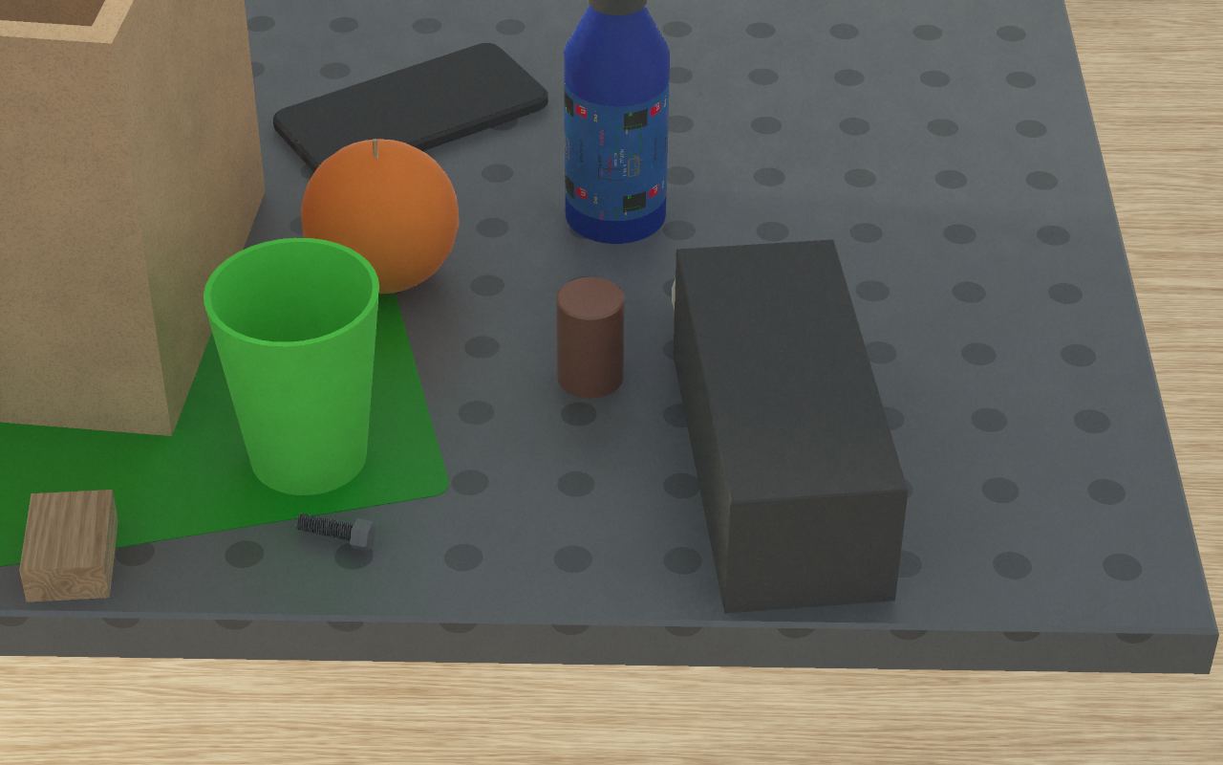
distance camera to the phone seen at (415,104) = 52.7 inches
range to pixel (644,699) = 86.9 inches
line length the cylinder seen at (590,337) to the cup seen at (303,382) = 6.0 inches
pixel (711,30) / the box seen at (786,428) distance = 17.2 inches
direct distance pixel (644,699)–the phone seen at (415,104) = 38.9 inches
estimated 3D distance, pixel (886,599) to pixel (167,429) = 13.8 inches
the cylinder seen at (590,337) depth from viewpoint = 44.7 inches
